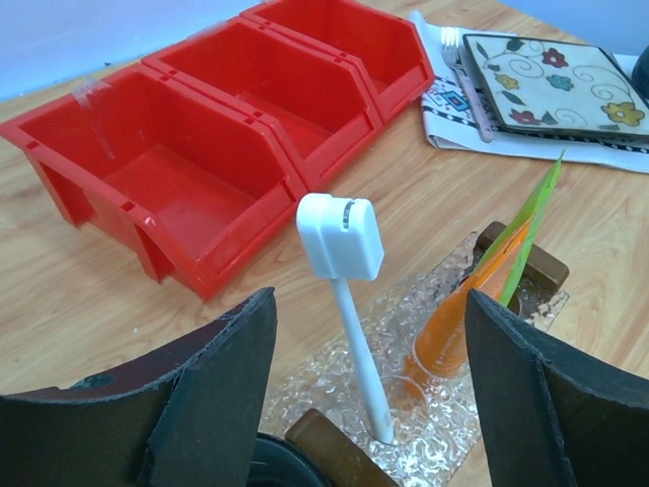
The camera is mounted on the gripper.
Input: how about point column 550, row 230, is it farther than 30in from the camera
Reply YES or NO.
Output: NO
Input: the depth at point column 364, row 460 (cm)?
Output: 18.9cm
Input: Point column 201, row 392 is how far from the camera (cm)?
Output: 8.6cm
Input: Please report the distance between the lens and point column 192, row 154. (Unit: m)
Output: 0.409m
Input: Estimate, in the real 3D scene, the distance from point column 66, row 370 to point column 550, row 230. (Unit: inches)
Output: 15.7in
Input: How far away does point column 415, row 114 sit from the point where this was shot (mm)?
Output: 492mm
